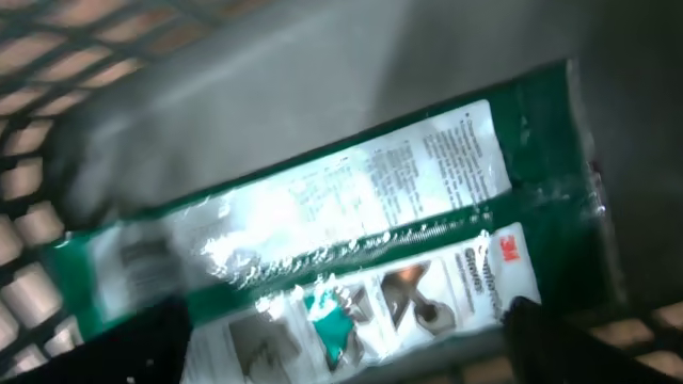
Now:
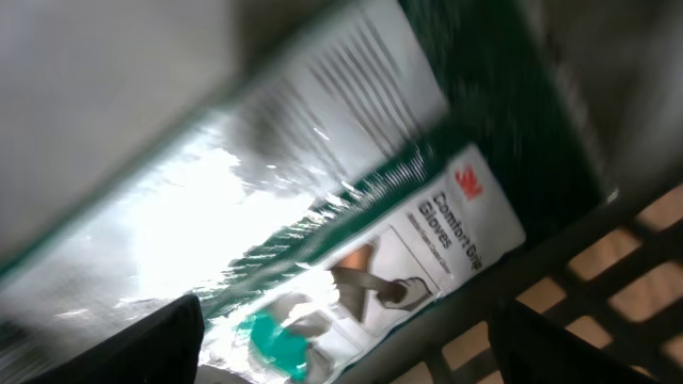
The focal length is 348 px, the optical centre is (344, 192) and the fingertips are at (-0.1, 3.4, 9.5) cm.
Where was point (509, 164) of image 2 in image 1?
[539, 250]
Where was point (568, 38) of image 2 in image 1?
[608, 170]
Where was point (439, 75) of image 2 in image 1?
[508, 165]
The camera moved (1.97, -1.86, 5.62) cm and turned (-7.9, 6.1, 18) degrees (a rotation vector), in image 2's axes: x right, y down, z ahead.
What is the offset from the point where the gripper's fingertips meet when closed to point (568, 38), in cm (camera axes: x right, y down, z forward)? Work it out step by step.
In image 1: (608, 170)
Lens distortion: small, but there's too little parallax to triangulate reliably
Depth by eye ≈ 13.0 cm
Right of the camera = (x - centre x) * depth / focal length = (568 - 344) * 13.0 / 348 = 8.4 cm
Down from the camera = (y - centre y) * depth / focal length = (38 - 192) * 13.0 / 348 = -5.8 cm
From the fingertips = (right, down, depth) - fingertips = (8.4, -5.8, 13.0) - (-0.1, 3.4, 9.5) = (8.5, -9.2, 3.5) cm
Between the fingers? no
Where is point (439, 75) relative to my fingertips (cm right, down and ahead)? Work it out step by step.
In image 1: (508, 165)
Lens distortion: small
Without the rotation = (508, 165) rotated by (7.9, -6.1, -18) degrees = (446, 75)
Shift in x = 446 - 439 = 7 px, too small to triangulate
Depth by eye ≈ 12.9 cm
Right of the camera = (x - centre x) * depth / focal length = (439 - 344) * 12.9 / 348 = 3.5 cm
Down from the camera = (y - centre y) * depth / focal length = (75 - 192) * 12.9 / 348 = -4.3 cm
From the fingertips = (right, down, depth) - fingertips = (3.5, -4.3, 12.9) - (-0.1, 3.4, 9.5) = (3.6, -7.7, 3.4) cm
Between the fingers? no
